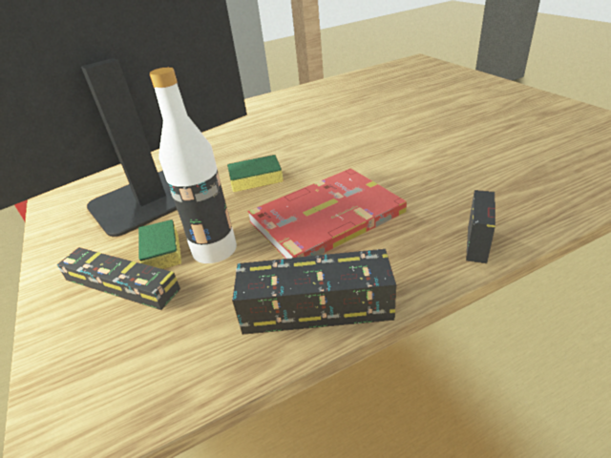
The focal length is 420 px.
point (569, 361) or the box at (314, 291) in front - the box at (314, 291)
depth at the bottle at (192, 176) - 593 mm
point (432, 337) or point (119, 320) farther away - point (432, 337)
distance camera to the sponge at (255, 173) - 853 mm
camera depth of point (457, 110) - 1085 mm
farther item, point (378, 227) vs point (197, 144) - point (378, 227)
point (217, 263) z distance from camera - 689 mm
